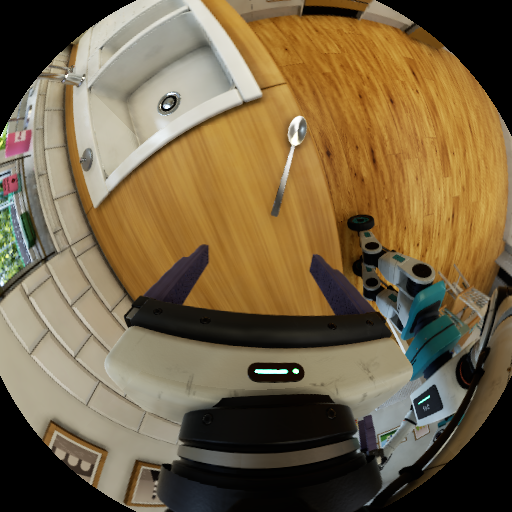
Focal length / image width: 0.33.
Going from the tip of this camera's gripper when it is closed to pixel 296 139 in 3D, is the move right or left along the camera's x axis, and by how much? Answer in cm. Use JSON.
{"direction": "right", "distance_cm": 6.2}

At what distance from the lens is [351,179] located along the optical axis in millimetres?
1010

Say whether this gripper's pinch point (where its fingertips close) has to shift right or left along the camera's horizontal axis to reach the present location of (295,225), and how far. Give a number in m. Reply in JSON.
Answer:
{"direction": "right", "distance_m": 0.068}

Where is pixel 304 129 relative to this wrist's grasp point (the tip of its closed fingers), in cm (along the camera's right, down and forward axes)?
(7.5, -21.3, 1.2)

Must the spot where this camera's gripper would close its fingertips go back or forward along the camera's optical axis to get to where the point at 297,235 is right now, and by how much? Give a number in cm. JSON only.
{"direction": "forward", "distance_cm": 10.7}

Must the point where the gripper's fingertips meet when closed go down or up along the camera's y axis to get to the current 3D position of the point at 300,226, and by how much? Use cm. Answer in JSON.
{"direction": "up", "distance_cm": 5.8}

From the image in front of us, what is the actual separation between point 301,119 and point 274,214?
0.180 meters

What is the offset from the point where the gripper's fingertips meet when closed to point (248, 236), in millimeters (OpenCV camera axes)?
(-20, -41, 118)

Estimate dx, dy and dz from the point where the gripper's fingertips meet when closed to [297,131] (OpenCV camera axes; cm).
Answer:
(6.4, -21.2, 1.9)

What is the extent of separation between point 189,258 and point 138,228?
29.7 centimetres

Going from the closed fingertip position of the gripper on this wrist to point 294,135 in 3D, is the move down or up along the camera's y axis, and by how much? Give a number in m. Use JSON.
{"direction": "up", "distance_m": 0.204}

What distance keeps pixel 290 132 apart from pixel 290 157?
0.045 m

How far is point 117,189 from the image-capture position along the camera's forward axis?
11.75 inches

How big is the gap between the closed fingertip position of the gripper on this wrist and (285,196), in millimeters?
140

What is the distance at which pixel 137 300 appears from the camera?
8.5 centimetres

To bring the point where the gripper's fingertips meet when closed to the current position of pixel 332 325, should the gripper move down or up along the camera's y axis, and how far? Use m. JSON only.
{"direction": "down", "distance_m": 0.030}

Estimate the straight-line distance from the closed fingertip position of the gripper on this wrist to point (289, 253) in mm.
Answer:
140

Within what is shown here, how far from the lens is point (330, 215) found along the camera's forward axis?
0.290m

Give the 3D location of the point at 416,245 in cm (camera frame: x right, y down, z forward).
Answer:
(157.5, -10.3, 114.1)

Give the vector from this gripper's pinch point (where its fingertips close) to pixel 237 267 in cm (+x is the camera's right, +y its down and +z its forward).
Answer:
(-4.5, 2.1, 15.3)
